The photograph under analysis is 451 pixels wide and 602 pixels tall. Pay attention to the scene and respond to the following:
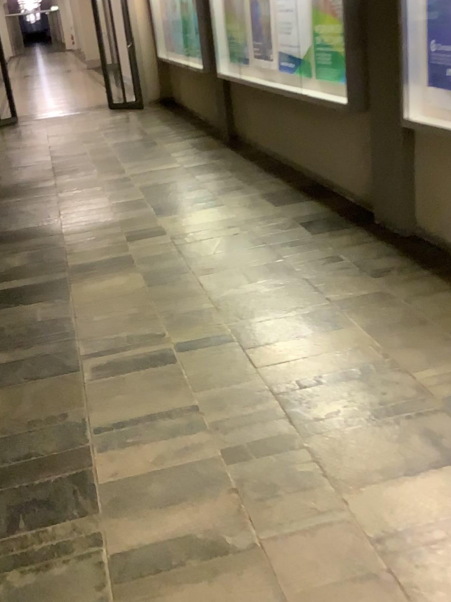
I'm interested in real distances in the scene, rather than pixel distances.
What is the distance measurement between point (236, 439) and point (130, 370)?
81cm

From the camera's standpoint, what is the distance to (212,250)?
4.84 meters

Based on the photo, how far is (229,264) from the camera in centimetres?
457

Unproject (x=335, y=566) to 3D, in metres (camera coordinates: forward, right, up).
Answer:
(2.09, 0.31, -0.75)

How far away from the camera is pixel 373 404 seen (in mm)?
2869

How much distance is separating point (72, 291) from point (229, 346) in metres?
1.35

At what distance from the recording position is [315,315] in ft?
12.2

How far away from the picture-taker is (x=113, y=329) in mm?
3836

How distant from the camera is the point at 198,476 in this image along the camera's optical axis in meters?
2.56

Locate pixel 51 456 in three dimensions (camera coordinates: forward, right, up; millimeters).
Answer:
(2778, -664, -592)

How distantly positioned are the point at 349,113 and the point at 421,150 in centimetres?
72

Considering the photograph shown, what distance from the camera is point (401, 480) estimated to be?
7.93ft

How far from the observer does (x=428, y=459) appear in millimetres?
2504

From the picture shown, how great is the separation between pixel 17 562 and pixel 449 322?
2.21 meters

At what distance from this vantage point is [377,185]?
15.8ft

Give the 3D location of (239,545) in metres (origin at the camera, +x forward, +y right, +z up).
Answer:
(2.21, 0.04, -0.73)
